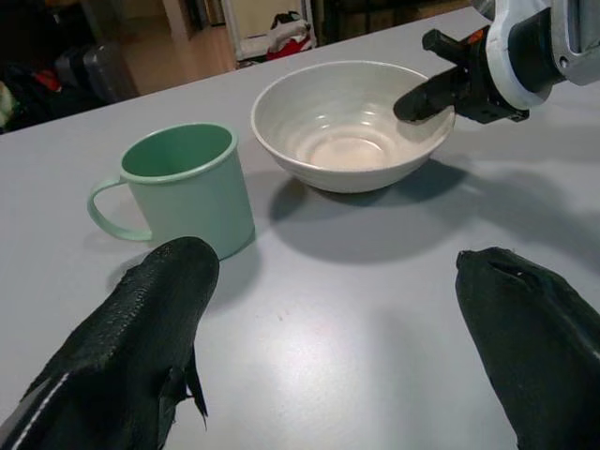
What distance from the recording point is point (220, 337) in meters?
0.244

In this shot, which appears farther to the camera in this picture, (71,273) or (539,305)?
(71,273)

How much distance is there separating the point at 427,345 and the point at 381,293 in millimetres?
45

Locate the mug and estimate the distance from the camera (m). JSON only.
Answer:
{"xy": [185, 186], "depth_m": 0.241}

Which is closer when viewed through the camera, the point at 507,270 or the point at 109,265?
the point at 507,270

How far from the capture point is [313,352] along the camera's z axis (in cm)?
23.1

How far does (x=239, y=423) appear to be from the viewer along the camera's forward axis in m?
0.204

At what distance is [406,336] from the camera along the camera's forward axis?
23.1 centimetres

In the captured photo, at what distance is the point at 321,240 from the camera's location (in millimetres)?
301

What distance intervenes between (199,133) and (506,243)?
244 millimetres

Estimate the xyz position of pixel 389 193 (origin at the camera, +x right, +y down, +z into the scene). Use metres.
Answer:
(0.075, -0.030, 0.336)

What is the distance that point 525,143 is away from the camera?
368 millimetres

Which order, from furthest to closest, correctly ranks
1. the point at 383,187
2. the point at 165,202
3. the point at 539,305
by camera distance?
the point at 383,187 > the point at 165,202 > the point at 539,305

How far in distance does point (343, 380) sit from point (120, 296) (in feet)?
0.567

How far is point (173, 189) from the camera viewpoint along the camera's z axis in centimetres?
24.1

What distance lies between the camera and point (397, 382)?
21.1cm

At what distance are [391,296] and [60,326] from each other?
0.226m

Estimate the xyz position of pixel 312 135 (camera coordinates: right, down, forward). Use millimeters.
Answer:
(9, -91, 376)
